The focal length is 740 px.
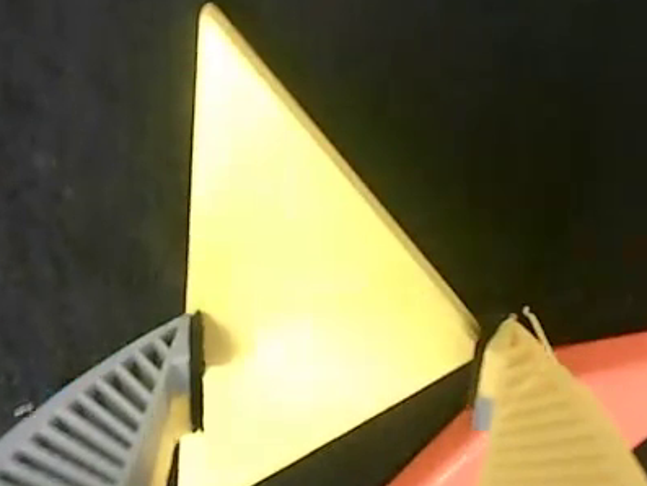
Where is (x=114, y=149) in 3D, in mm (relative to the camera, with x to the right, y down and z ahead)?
(-30, -14, 105)

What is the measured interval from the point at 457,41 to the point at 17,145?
6.4 centimetres

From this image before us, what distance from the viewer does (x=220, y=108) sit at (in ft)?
0.334

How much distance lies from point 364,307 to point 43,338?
0.174 ft

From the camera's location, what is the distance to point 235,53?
0.099m

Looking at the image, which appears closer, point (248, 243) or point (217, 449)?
point (248, 243)

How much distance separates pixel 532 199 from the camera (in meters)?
0.119

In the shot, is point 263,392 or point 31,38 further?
point 263,392

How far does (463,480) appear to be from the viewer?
0.445ft

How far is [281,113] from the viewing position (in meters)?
0.103

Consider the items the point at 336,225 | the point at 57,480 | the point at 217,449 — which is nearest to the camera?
the point at 57,480

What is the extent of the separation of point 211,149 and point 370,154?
0.078ft

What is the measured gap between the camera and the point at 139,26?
0.097 metres

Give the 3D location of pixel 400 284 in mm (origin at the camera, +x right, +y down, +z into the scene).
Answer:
(11, 6, 114)

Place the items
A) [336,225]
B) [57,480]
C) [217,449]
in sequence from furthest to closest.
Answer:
[217,449]
[336,225]
[57,480]

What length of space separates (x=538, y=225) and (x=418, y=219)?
0.019 metres

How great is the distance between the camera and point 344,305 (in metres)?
0.115

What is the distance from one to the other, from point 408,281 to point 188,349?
3.5 centimetres

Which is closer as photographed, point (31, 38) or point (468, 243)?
point (31, 38)

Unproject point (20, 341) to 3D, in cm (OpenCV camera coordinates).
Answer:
(-5.0, 1.6, 11.9)

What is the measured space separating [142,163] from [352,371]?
0.155 feet

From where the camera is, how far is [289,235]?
0.110 meters

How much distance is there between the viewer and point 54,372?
123mm
